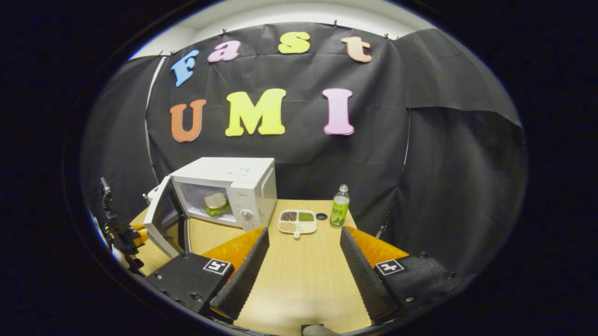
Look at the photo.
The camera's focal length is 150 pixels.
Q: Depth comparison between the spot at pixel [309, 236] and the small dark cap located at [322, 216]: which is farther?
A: The small dark cap located at [322, 216], by depth.
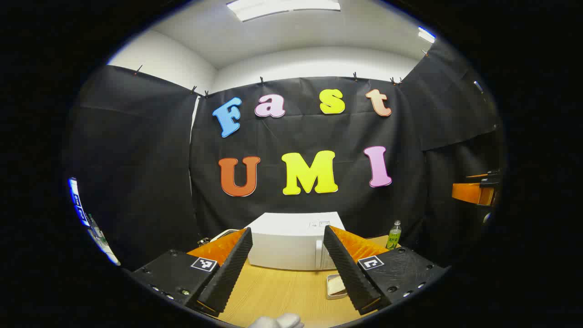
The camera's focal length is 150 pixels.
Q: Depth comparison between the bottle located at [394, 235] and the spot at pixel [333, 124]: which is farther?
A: The spot at pixel [333, 124], by depth.
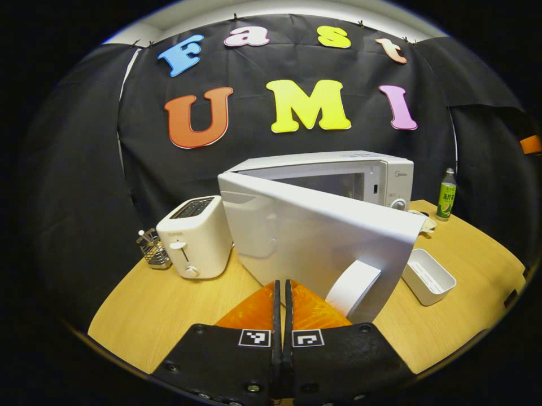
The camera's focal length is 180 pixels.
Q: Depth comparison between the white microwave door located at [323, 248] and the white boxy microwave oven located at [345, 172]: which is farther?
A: The white boxy microwave oven, by depth.
